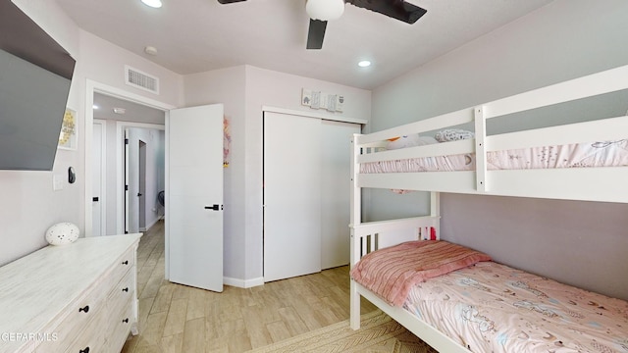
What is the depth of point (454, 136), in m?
1.465
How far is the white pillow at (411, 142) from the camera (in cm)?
173.0
